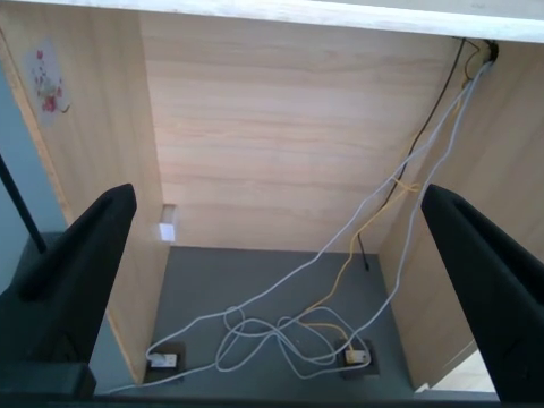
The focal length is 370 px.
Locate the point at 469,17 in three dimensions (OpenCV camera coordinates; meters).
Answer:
(0.157, -0.148, 0.314)

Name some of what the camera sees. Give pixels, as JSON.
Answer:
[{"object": "cables", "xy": [278, 329]}]

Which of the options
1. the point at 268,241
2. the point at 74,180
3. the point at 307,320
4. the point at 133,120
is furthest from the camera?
the point at 268,241

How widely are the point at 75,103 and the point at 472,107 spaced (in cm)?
82.1

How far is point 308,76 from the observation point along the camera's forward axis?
2.922 feet

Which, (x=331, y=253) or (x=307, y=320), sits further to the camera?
(x=331, y=253)

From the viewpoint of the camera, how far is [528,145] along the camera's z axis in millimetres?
732

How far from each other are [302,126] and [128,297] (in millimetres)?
578

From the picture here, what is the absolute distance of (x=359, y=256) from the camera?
132.9 cm

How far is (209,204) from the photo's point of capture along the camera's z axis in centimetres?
115.3

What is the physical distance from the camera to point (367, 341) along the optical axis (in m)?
1.145

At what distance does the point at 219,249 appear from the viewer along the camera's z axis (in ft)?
4.233

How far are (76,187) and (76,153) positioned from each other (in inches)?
1.77

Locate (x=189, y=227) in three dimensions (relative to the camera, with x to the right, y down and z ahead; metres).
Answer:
(-0.263, 0.077, 1.220)

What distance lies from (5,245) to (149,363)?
1.897ft

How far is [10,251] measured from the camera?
3.669ft

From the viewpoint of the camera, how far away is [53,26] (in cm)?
43.2

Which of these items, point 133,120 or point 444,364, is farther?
point 444,364
